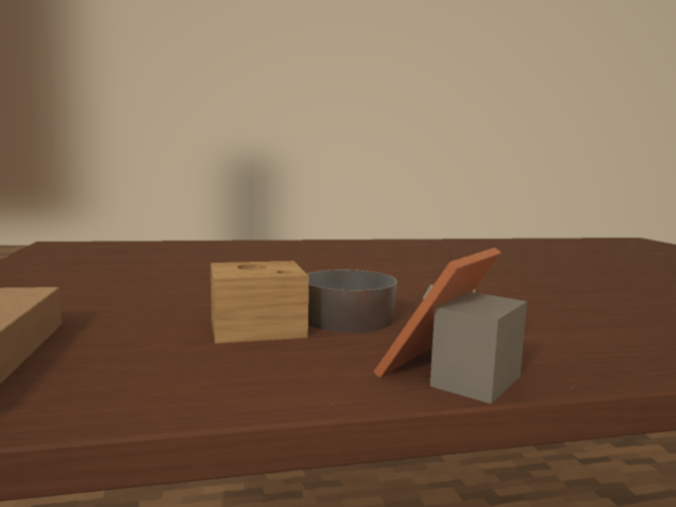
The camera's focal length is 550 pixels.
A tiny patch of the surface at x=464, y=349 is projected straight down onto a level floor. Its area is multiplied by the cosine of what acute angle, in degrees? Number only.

90

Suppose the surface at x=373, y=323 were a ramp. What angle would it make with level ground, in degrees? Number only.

85

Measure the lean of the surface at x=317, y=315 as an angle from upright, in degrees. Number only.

4

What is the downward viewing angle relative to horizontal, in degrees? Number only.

10

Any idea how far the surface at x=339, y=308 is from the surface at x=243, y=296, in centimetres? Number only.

9

